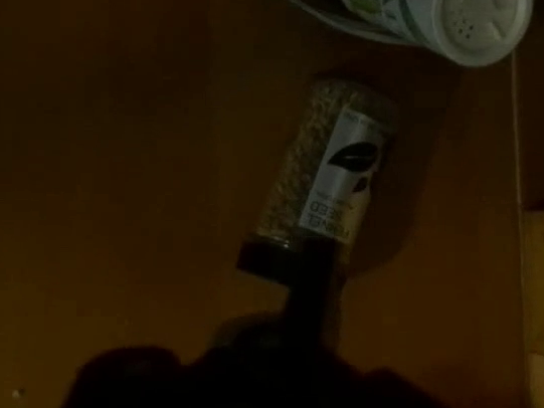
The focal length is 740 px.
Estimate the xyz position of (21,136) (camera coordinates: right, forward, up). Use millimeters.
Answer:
(-95, 306, 27)

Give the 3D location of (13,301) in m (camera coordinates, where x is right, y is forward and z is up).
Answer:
(-0.097, 0.307, -0.037)

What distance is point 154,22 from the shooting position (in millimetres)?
318

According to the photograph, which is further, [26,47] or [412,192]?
[412,192]

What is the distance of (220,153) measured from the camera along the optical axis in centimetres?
32.5

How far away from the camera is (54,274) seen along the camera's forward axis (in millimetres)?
310

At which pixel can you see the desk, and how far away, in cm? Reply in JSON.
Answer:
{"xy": [5, 153], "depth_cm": 30.5}

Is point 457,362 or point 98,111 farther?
point 457,362

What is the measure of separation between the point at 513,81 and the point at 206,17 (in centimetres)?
15.8

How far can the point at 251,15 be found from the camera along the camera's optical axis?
1.077ft

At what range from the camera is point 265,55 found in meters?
0.33

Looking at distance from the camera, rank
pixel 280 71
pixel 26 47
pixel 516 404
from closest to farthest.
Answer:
pixel 26 47 → pixel 280 71 → pixel 516 404

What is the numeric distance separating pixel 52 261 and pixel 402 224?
0.15m

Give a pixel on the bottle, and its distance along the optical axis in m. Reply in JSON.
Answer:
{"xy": [330, 168], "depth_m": 0.295}

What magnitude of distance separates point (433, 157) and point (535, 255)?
2.85 inches

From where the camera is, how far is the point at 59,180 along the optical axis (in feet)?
1.02

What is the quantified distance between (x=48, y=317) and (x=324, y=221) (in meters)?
0.11

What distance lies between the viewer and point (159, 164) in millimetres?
319

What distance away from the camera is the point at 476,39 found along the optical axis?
0.24 meters
